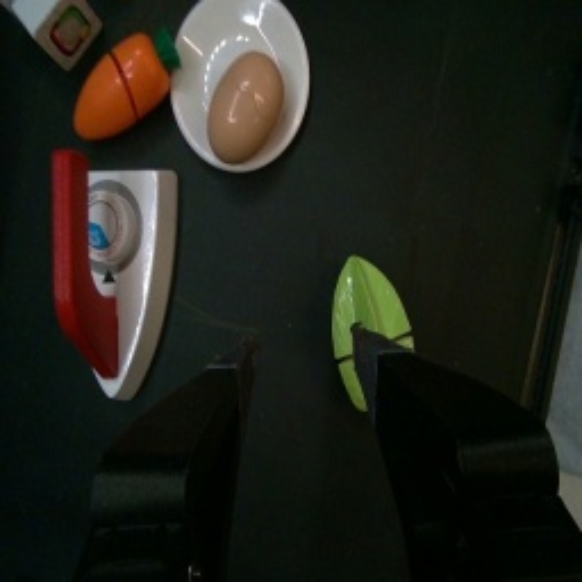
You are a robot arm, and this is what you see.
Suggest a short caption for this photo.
Gripper reaching over toy food and a toy iron
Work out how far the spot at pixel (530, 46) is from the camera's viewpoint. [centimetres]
27.8
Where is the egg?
The egg is in a small white dish.
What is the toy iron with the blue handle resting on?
The handle is red; it's on a dark surface.
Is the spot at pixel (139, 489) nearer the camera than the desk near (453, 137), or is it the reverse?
spot at pixel (139, 489)
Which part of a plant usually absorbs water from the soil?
The roots
